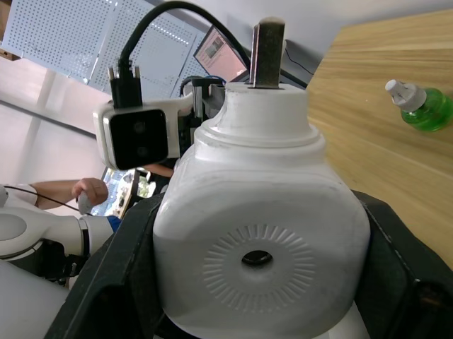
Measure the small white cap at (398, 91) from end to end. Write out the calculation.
Actual span ≈ 4.2 cm
Edges: (386, 84), (421, 105)
Span in pixels = √((421 − 386)² + (105 − 84)²) = 41 px
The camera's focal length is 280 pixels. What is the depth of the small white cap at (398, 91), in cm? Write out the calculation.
Distance from the camera = focal length × actual span ÷ span in pixels = 280 × 4.2 ÷ 41 = 28.7 cm
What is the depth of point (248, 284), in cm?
7.4
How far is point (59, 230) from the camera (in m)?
0.341
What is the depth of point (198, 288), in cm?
7.3
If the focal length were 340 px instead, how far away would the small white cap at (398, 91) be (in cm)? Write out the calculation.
Distance from the camera = focal length × actual span ÷ span in pixels = 340 × 4.2 ÷ 41 = 34.8 cm
